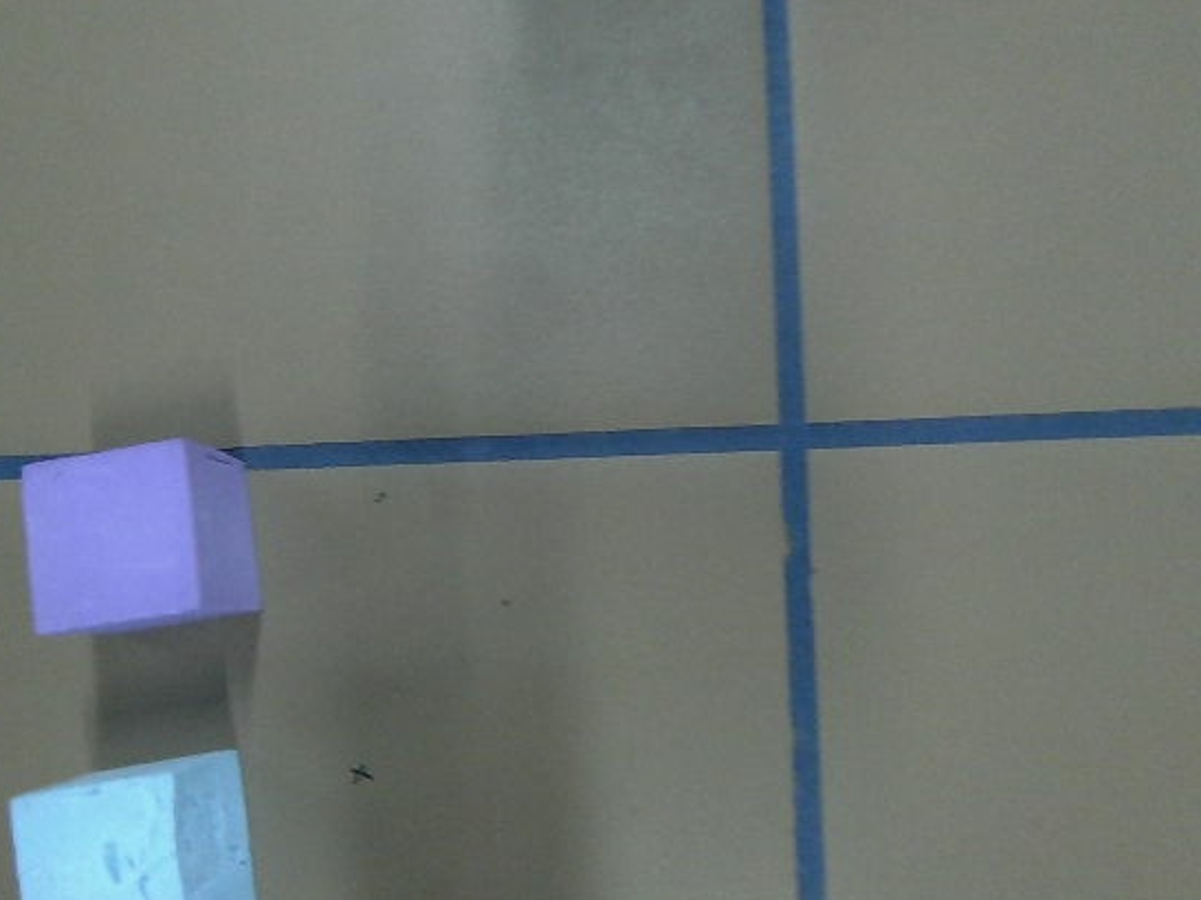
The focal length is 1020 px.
- Give me the depth of the purple block at (137, 529).
A. 52 mm
B. 98 mm
C. 354 mm
D. 186 mm
- C
- I need the width of the purple block at (137, 529).
A. 368 mm
B. 79 mm
C. 171 mm
- B
